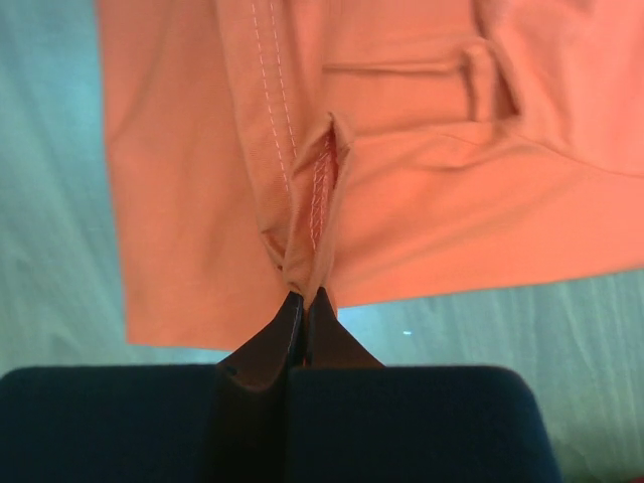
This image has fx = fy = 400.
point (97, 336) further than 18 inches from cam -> Nope.
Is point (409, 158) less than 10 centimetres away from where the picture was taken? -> Nope.
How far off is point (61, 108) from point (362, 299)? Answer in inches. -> 7.3 inches.
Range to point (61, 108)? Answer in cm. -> 19.5 centimetres.
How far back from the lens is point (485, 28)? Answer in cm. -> 21.4 centimetres.
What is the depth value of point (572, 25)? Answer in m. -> 0.218 metres.
